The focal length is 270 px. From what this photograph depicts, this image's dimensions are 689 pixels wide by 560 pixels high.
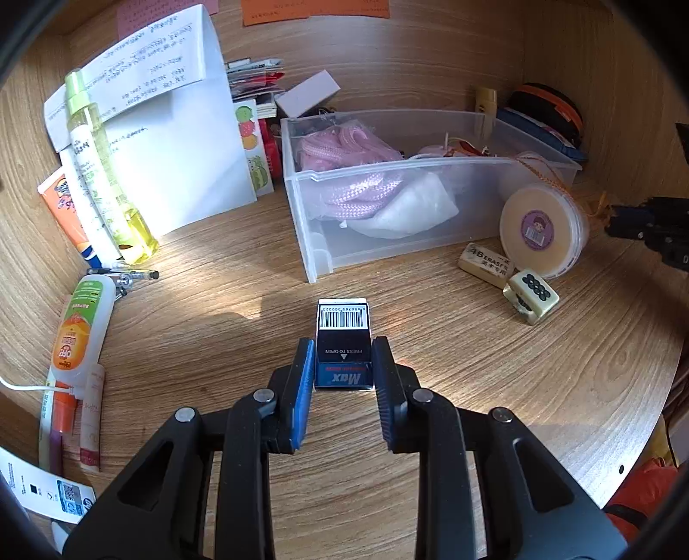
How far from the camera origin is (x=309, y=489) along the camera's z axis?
9.2cm

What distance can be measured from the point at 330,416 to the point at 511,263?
0.515 ft

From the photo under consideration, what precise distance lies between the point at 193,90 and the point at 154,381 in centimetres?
23.8

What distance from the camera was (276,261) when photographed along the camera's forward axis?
19.8cm

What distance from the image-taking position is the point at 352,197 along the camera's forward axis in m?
0.144

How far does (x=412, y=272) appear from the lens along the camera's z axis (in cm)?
18.0

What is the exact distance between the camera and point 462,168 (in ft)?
0.468

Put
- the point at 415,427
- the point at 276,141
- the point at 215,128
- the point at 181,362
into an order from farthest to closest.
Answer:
1. the point at 276,141
2. the point at 215,128
3. the point at 181,362
4. the point at 415,427

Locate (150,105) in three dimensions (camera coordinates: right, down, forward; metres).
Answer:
(-0.180, -0.160, 0.155)

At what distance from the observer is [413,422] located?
6.7cm

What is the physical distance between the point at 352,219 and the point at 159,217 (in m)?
0.223

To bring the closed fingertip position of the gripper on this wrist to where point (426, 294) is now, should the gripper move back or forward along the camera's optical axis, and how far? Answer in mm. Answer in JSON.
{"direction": "forward", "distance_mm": 35}

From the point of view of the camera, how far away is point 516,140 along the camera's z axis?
0.224m

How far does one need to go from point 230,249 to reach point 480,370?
0.689 ft

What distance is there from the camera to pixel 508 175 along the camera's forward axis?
0.152 metres

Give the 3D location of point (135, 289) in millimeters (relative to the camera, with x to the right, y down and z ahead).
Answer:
(-194, 10, 189)

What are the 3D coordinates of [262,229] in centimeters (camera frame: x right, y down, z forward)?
(-7.5, -4.5, 23.0)

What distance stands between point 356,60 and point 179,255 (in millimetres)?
349

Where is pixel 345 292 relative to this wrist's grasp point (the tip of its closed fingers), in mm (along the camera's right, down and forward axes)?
(0, -26, 42)

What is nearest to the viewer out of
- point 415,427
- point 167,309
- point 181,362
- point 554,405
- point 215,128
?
point 415,427

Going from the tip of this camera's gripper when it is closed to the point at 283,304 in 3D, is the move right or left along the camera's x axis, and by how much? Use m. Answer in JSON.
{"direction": "left", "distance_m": 0.039}

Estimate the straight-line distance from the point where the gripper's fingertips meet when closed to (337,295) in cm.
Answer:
4.8

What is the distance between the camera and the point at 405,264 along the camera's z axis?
18.6 cm

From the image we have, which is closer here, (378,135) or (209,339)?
(209,339)

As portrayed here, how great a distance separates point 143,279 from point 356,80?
376 mm

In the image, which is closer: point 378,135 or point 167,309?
point 167,309

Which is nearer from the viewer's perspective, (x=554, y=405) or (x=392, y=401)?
(x=392, y=401)
